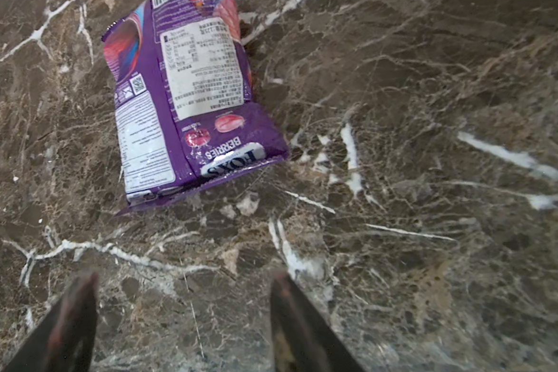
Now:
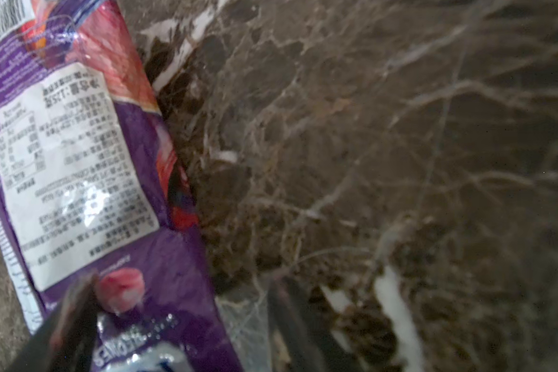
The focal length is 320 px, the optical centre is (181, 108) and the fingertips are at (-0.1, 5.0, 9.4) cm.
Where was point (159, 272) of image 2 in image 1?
[249, 115]
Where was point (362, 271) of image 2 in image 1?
[336, 126]
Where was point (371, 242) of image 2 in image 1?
[341, 114]
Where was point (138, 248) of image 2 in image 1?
[235, 108]
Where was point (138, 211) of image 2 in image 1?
[236, 93]
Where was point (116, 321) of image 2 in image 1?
[225, 135]
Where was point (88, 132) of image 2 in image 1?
[222, 49]
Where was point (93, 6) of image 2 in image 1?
out of view
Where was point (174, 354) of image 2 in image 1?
[256, 146]
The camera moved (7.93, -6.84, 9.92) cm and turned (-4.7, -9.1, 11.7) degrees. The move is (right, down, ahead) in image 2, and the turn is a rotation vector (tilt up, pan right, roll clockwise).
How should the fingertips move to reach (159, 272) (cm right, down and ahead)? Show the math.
In image 1: (249, 115)
Lens distortion: small
With the camera's turn undone = (249, 115) rotated by (4.7, 9.1, -11.7) degrees = (302, 69)
Parallax in y = 69 - 272 = -203 px
Pixels from centre = 69 - 108 = -39 px
Depth = (focal length * move down - pixels from centre * move ahead) / parallax = (320 * (-6.84) - (-39) * 9.92) / (-203) = (-2188.8 - (-386.88)) / (-203) = -1801.92 / (-203) = 8.9 cm
Right of the camera ≈ -0.6 cm
Down from the camera ≈ 4.3 cm
From the fingertips = (right, down, depth) - fingertips = (-0.6, 4.3, 8.9) - (-0.1, 5.0, 9.4) = (-0.5, -0.7, -0.5) cm
Between the fingers? yes
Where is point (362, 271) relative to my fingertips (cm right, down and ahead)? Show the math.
In image 1: (336, 126)
Lens distortion: small
With the camera's turn undone = (336, 126) rotated by (4.7, 9.1, -11.7) degrees = (403, 60)
Parallax in y = 60 - 271 = -211 px
Pixels from centre = 60 - 108 = -48 px
Depth = (focal length * move down - pixels from centre * move ahead) / parallax = (320 * (-6.84) - (-48) * 9.92) / (-211) = (-2188.8 - (-476.16)) / (-211) = -1712.64 / (-211) = 8.1 cm
Right of the camera ≈ 4.6 cm
Down from the camera ≈ 3.9 cm
From the fingertips = (right, down, depth) - fingertips = (4.6, 3.9, 8.1) - (-0.1, 5.0, 9.4) = (4.7, -1.1, -1.3) cm
Between the fingers? maybe
